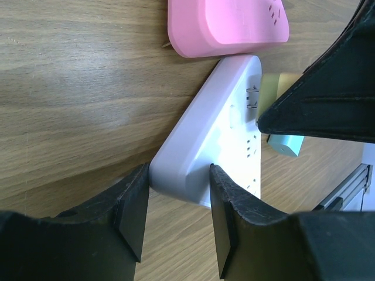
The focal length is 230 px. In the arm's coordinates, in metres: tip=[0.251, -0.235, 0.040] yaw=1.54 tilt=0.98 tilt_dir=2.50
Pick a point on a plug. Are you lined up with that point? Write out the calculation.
Plug: at (226, 135)
Spot straight below the gripper: (180, 168)
Gap right in the picture ≈ 0.038 m
Gap up in the picture ≈ 0.020 m
Picture right, in the arm's axes = (cos(yaw), sin(yaw)) = (cos(1.54), sin(1.54)) = (0.031, 1.000)
Picture up, in the arm's axes = (-sin(yaw), cos(yaw)) = (-1.000, 0.031)
Move = gap right × picture right + gap up × picture up = 0.038 × (0.031, 1.000) + 0.020 × (-1.000, 0.031) = (-0.019, 0.039) m
Goal = tip + move = (0.251, -0.235) + (-0.019, 0.039) = (0.232, -0.196) m
Length of the move = √((-0.019)² + 0.039²) = 0.043 m
Lined up (within 0.02 m)? 0.043 ≥ 0.02, so no
